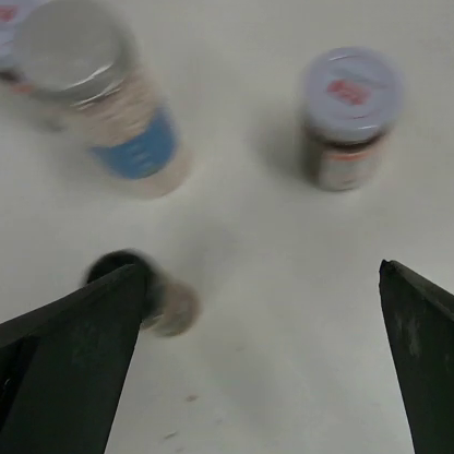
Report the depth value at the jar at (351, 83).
Somewhere near 0.261 m.
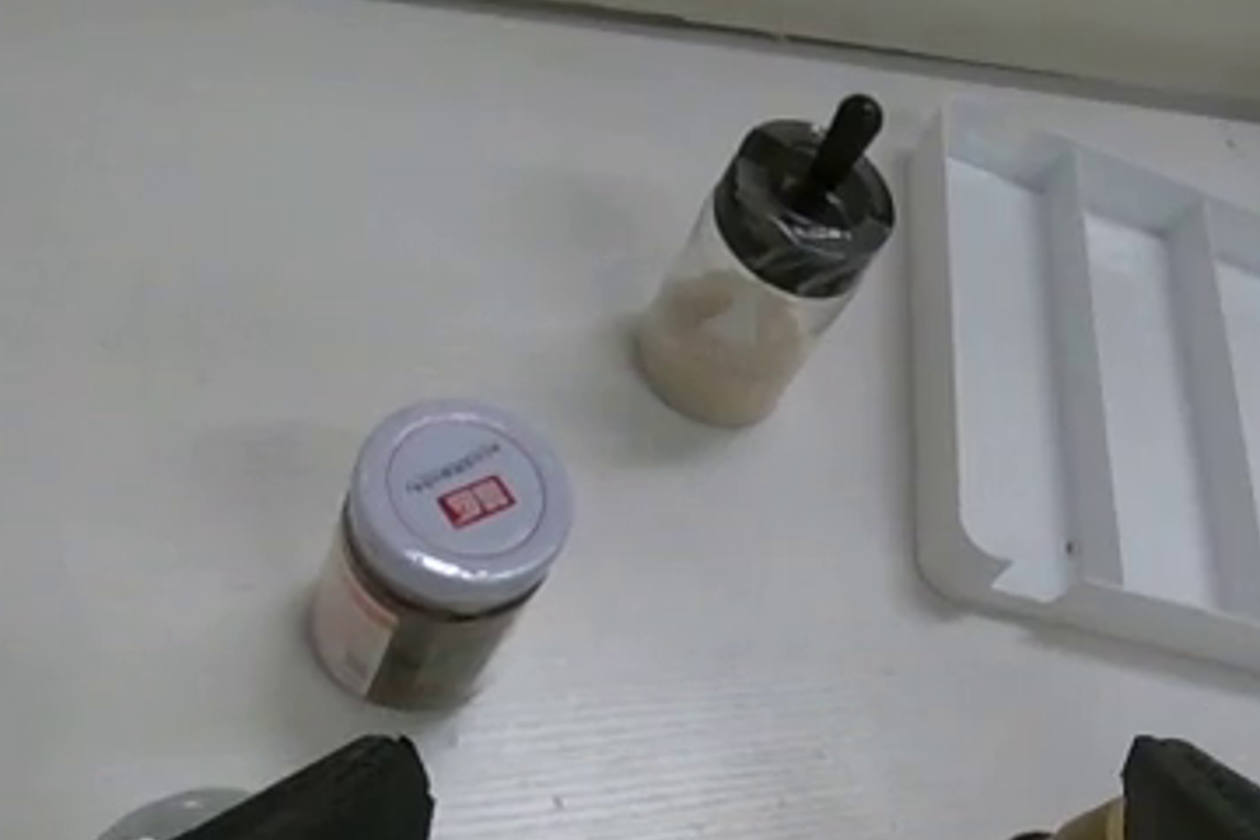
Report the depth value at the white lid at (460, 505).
Somewhere near 0.377 m.
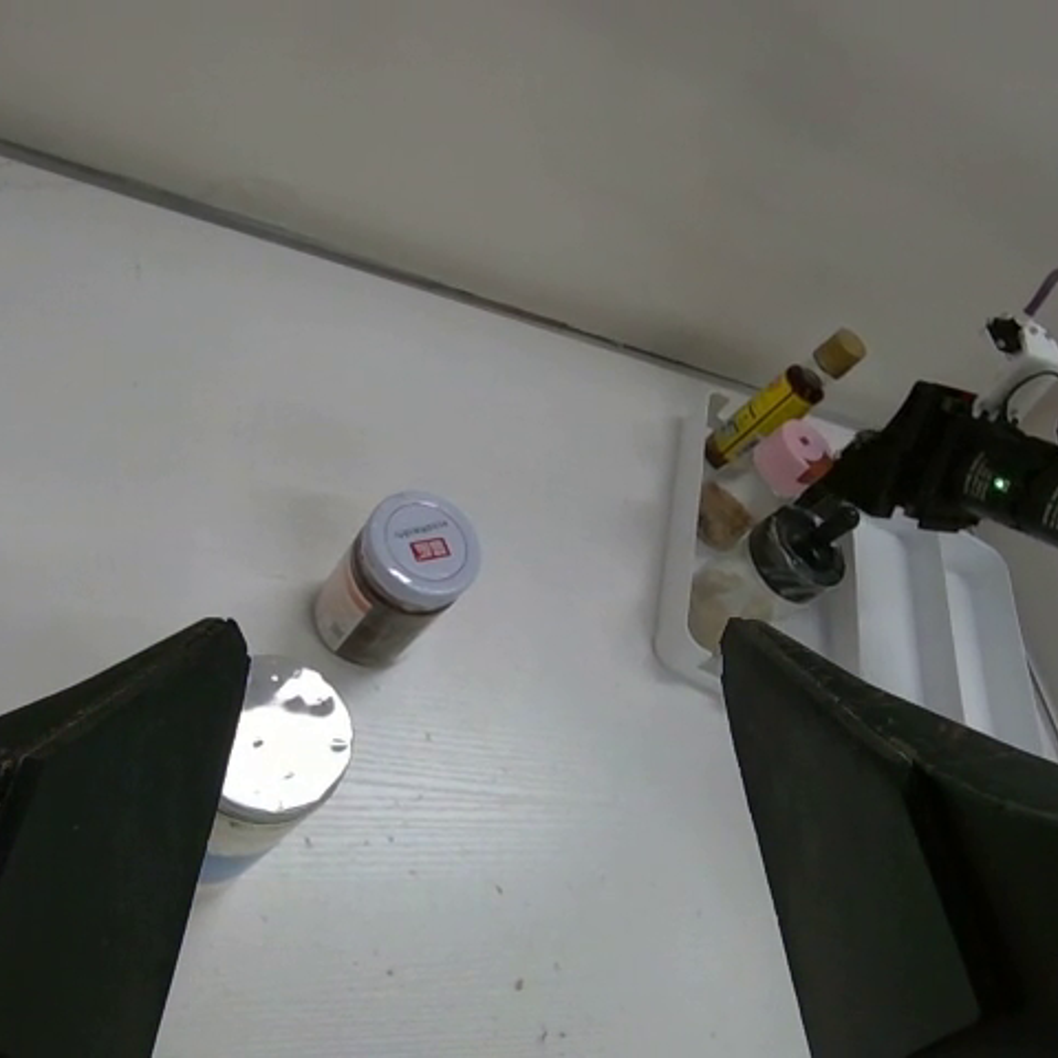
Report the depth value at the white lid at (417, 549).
Somewhere near 0.425 m.
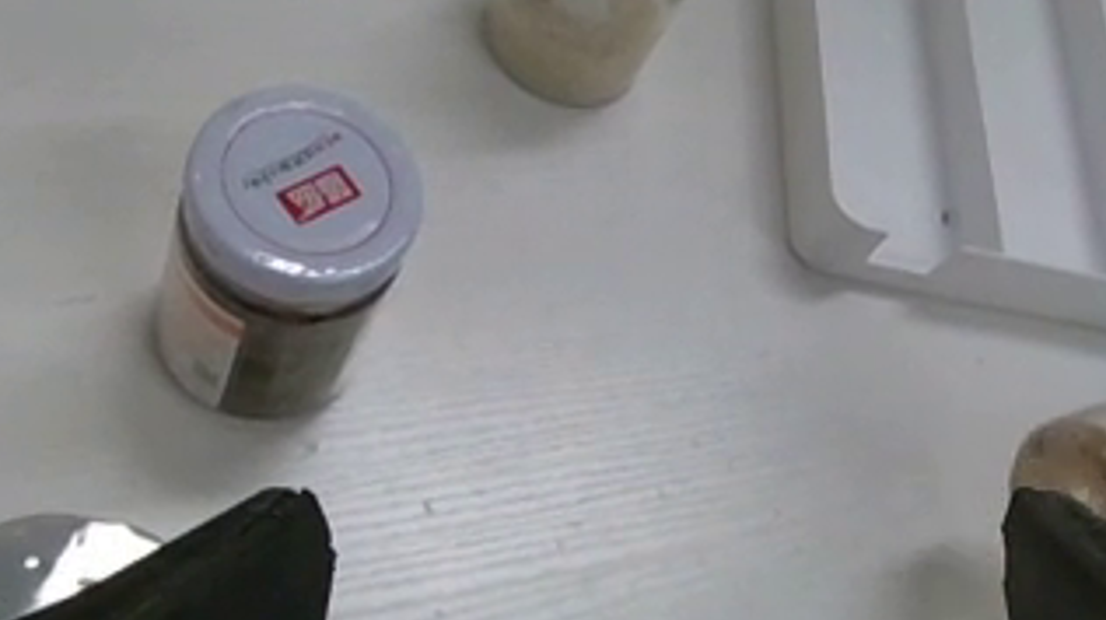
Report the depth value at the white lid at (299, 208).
Somewhere near 0.353 m.
